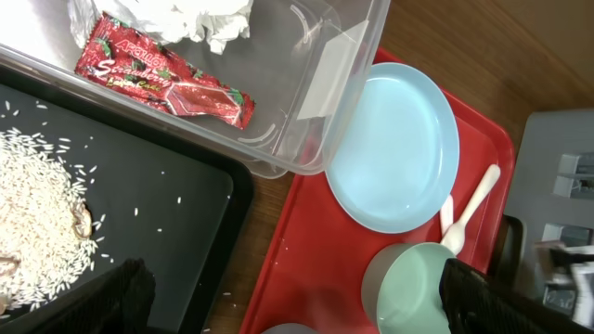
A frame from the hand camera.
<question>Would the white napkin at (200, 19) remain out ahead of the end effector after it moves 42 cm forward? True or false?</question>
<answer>false</answer>
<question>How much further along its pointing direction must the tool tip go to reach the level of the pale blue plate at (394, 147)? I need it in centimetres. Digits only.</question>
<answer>25</answer>
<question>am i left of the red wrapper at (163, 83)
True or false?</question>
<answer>false</answer>
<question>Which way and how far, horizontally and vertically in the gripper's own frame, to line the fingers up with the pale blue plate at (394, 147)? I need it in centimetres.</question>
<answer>right by 11 and down by 6</answer>
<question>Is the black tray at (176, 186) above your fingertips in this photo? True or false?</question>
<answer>true</answer>
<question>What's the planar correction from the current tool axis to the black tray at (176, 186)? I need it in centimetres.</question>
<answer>left by 10 and down by 6</answer>
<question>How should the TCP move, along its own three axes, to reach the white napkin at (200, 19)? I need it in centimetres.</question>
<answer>left by 8, up by 7 and forward by 20</answer>
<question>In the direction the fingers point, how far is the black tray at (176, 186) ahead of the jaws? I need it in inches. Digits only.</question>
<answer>6</answer>
